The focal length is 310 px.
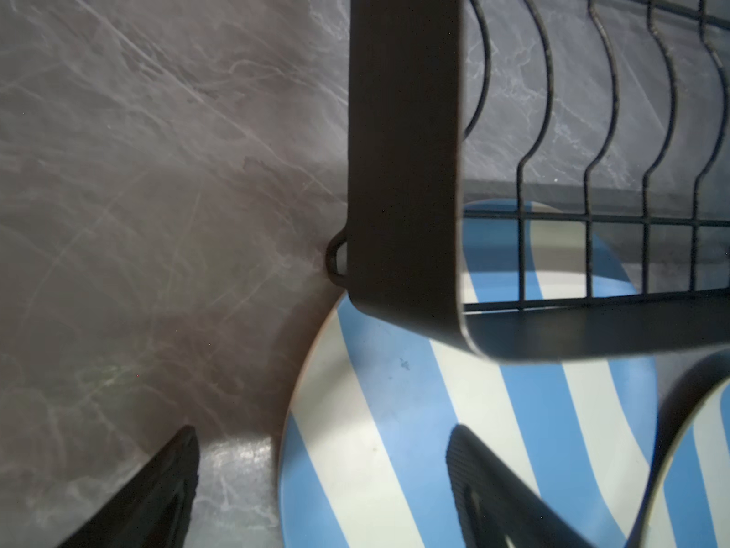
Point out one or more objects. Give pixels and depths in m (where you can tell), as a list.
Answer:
- dish rack (404,189)
- striped plate (372,426): 0.133 m

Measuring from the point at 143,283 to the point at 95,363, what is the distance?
28 mm

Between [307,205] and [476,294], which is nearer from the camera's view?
[307,205]

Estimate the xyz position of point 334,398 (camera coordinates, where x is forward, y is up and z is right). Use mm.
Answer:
(125, -48, -13)

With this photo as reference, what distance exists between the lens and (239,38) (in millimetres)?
103

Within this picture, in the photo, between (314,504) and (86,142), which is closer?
(86,142)

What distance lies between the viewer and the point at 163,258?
0.319ft

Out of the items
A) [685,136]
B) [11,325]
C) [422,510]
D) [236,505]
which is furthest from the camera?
[685,136]

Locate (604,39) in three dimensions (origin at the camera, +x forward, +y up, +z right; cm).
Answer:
(17.2, 11.2, 12.1)

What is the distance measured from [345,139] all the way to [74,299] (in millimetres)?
108

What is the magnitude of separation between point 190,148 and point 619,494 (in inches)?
10.86

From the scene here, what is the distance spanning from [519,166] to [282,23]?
119 mm

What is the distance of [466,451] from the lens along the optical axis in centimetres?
9.3

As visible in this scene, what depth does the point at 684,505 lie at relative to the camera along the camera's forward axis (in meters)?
0.218

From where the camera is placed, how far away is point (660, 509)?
0.209 metres

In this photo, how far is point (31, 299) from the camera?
8.3 centimetres

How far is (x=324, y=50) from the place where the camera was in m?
0.115

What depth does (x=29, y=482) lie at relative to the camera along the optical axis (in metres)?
0.085
